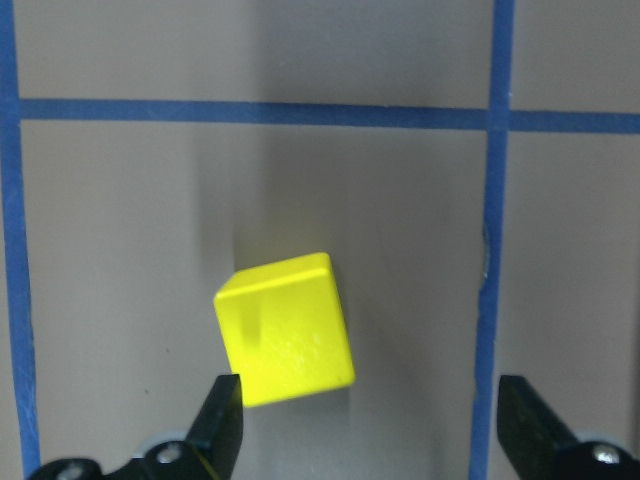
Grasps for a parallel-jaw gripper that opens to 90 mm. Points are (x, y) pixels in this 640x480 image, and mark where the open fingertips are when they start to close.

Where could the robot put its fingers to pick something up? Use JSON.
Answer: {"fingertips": [[215, 336], [365, 301]]}

